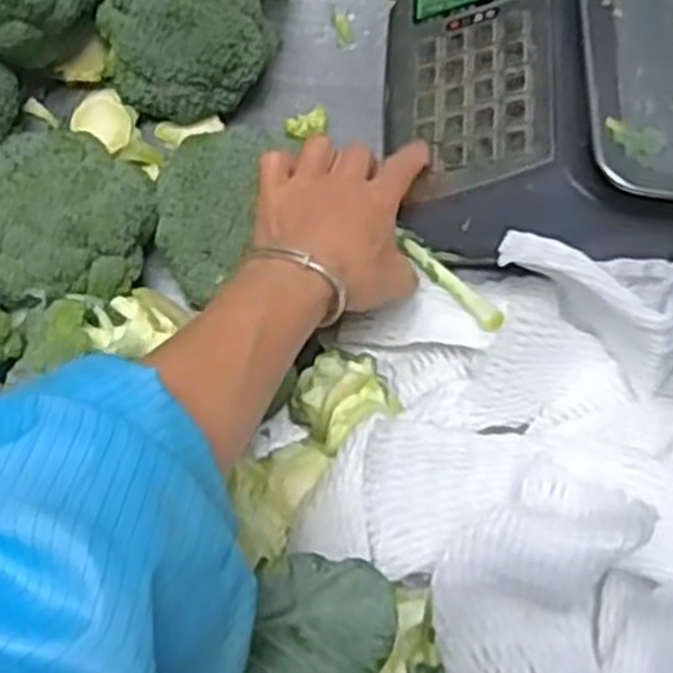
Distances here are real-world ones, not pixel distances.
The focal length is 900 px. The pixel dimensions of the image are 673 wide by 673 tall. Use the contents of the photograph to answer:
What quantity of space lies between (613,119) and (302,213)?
17.8 centimetres

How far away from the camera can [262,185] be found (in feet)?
1.69

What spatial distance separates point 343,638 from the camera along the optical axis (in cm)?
38.6

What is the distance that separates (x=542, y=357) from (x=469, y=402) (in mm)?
47

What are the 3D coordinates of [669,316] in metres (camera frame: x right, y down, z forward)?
(0.163, -0.014, 0.485)

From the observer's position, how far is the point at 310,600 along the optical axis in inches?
15.45

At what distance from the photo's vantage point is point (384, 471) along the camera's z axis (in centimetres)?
47.8

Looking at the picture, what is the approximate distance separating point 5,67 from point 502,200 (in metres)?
0.33

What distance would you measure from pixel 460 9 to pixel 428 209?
0.15 metres

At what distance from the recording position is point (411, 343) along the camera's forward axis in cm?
55.7

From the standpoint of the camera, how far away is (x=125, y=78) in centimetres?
57.2

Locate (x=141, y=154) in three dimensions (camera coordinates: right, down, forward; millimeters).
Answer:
(-132, -123, 587)

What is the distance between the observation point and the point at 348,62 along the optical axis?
0.65 metres

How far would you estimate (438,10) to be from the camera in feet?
2.02

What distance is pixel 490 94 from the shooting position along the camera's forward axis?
0.57 meters

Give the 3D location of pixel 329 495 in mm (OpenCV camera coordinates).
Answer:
(-6, 80, 493)
